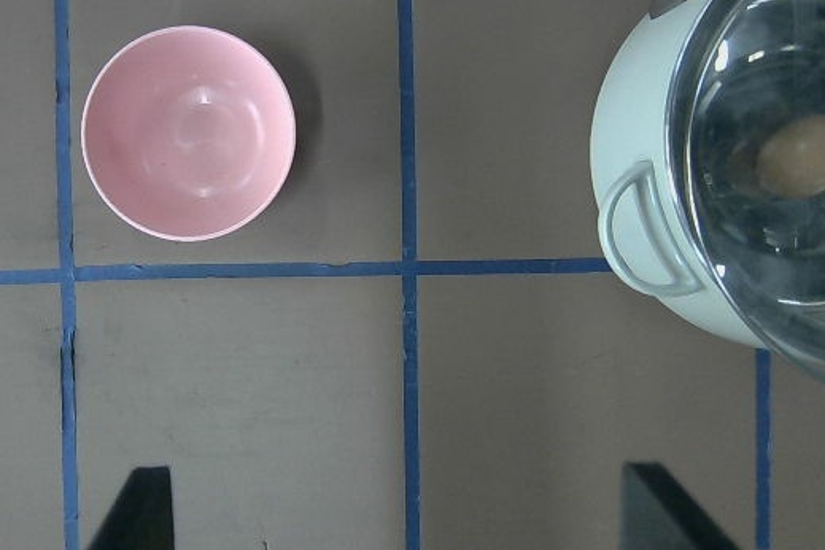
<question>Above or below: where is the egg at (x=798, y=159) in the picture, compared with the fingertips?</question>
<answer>Above</answer>
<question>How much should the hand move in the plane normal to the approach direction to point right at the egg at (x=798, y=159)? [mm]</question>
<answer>Right by 269 millimetres, then up by 63 millimetres</answer>
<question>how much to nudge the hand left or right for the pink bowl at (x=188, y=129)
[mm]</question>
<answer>Left by 114 millimetres</answer>
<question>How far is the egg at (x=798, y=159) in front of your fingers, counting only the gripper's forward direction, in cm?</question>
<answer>29.2 centimetres</answer>
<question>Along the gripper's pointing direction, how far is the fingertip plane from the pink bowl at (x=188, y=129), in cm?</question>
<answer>35.8 centimetres</answer>
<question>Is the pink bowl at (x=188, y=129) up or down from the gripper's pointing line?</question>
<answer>Up</answer>
